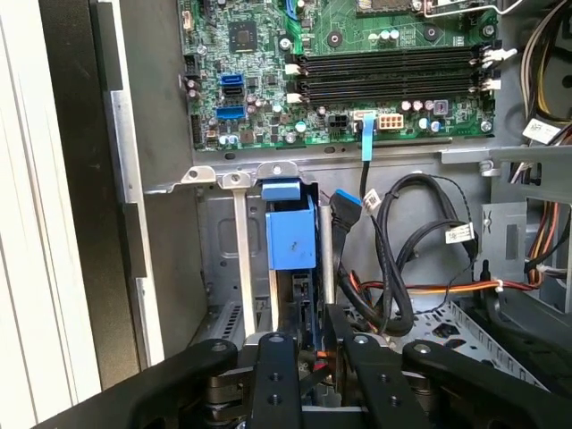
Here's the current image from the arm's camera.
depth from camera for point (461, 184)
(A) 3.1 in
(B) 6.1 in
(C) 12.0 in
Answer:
C
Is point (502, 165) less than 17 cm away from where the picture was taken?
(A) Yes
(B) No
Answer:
B
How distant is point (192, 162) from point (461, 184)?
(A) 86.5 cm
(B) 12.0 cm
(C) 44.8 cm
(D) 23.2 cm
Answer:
D
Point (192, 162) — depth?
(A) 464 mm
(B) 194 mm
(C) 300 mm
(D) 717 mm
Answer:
C
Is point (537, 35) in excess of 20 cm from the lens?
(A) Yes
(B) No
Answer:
A
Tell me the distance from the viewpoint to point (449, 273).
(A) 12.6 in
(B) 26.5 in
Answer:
A
